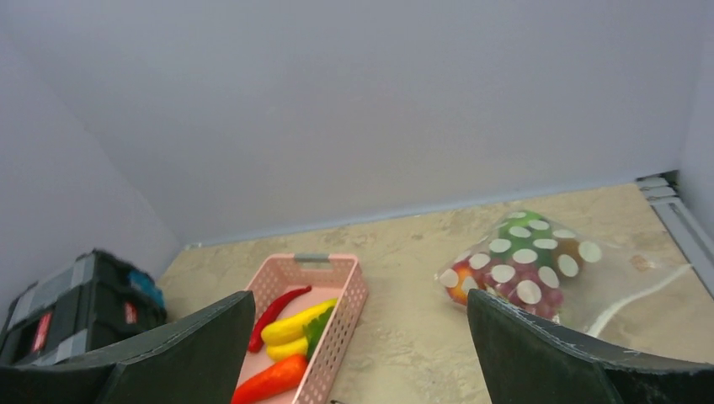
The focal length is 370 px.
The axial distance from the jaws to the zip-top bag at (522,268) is 21 cm.
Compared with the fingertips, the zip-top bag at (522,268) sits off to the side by 21 cm to the right.
